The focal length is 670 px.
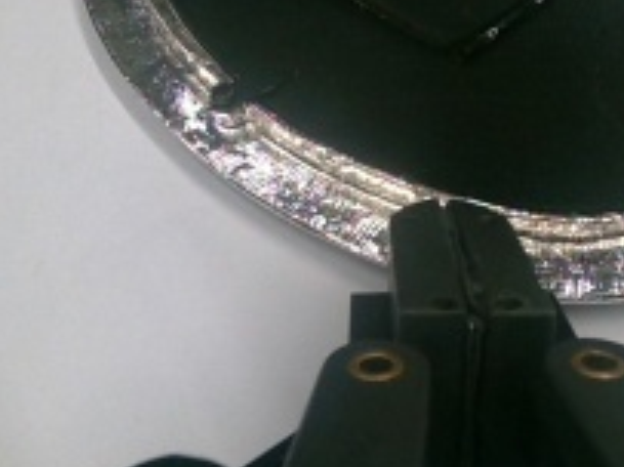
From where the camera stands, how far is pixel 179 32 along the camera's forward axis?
13.7cm

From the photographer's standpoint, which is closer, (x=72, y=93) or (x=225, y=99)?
(x=225, y=99)

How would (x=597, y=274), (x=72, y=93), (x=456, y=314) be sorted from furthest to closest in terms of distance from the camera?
1. (x=72, y=93)
2. (x=597, y=274)
3. (x=456, y=314)

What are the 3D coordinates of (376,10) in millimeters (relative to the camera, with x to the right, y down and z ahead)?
(13, -43, 127)

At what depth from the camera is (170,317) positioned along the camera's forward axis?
0.373ft

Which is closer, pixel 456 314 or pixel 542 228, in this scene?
pixel 456 314

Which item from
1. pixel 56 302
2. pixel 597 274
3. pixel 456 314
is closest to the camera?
pixel 456 314

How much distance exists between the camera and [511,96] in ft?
0.368

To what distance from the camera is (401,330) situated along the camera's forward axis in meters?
0.072

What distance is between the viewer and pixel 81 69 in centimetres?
14.5

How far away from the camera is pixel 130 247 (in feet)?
0.398

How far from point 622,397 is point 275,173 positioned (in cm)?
6.4

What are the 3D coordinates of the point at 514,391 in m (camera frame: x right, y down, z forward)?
(0.022, 0.017, 0.071)

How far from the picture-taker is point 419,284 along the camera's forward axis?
7.6 centimetres

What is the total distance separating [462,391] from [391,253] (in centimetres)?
1.9

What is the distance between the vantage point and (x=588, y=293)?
94mm

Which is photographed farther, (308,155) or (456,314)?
(308,155)

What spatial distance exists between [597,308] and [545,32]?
0.057m

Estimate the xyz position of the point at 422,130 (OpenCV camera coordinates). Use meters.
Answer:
(0.018, -0.017, 0.107)

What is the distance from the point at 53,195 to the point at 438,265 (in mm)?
80

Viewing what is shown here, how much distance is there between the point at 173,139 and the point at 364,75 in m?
0.041

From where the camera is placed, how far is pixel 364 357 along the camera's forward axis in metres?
0.069

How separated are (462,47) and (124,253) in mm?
71
